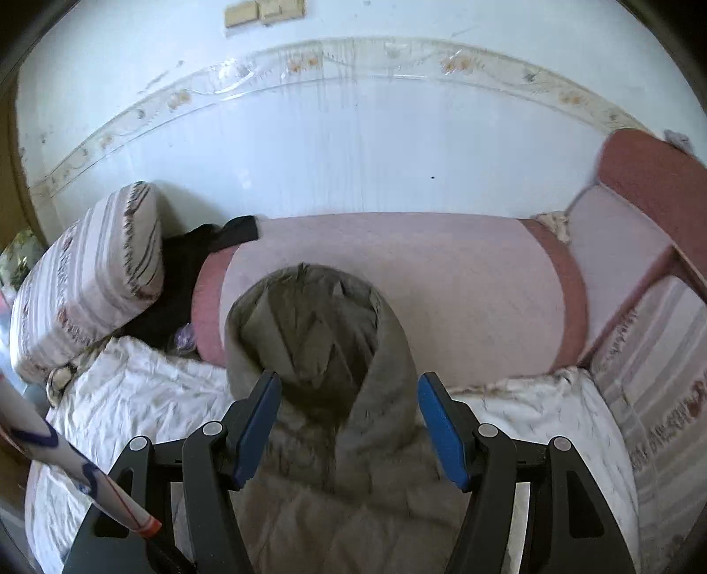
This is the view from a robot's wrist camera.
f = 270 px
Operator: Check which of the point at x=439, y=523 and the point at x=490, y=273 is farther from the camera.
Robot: The point at x=490, y=273.
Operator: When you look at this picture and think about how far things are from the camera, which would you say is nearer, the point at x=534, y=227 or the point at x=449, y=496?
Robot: The point at x=449, y=496.
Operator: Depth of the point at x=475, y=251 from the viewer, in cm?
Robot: 45.3 cm.
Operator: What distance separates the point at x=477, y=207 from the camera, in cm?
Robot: 56.4 cm.
